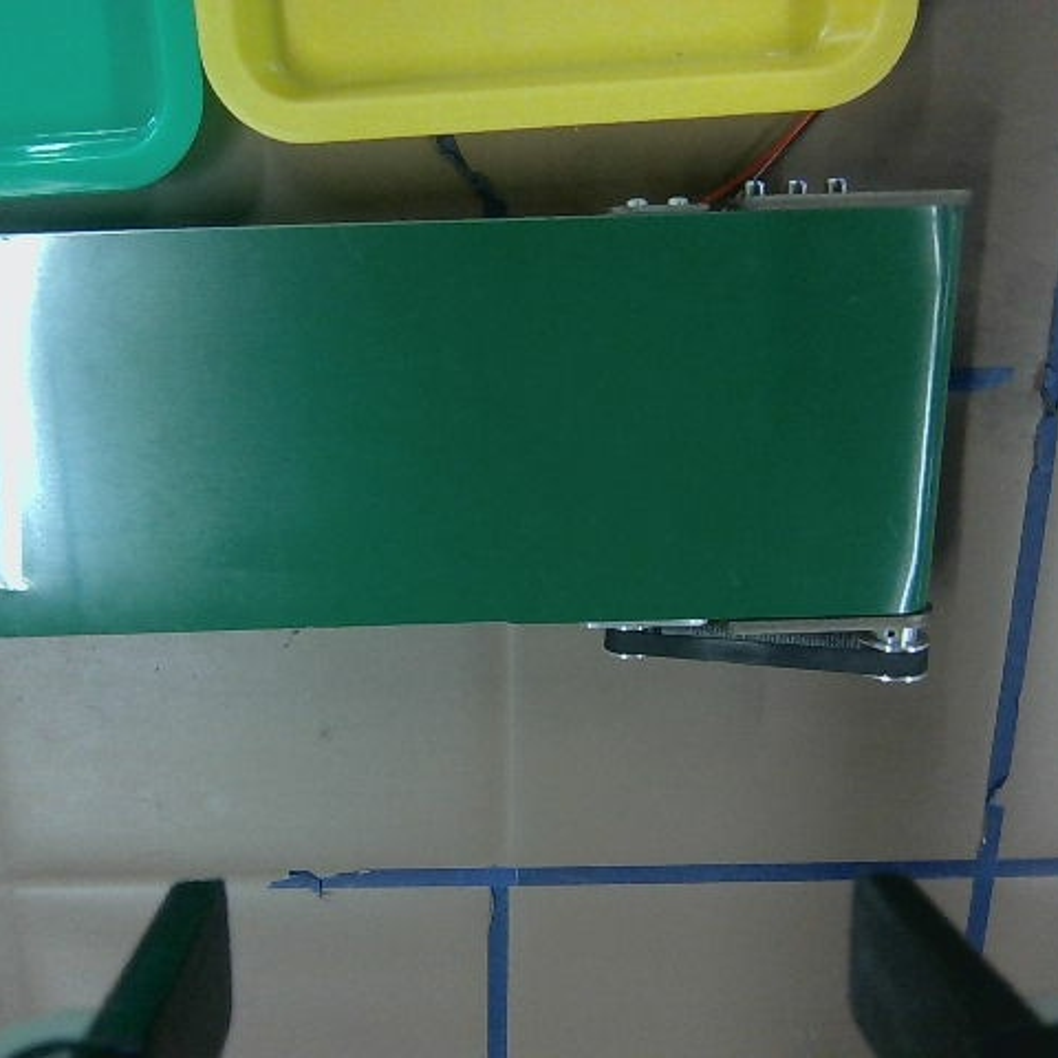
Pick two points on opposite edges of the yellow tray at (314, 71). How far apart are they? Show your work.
Actual size ≈ 25.0 cm
Edge pixels: (208, 70), (887, 70)
Size in pixels = 887 - 208 = 679 px
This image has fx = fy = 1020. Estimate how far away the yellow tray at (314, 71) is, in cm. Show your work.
Distance = focal length × actual size / size in pixels = 1020 × 25.0 / 679 = 37.6 cm
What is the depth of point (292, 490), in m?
0.374
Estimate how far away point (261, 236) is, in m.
0.350
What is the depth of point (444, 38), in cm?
39.7
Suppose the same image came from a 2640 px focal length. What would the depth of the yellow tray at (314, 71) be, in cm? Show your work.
Distance = focal length × actual size / size in pixels = 2640 × 25.0 / 679 = 97.2 cm
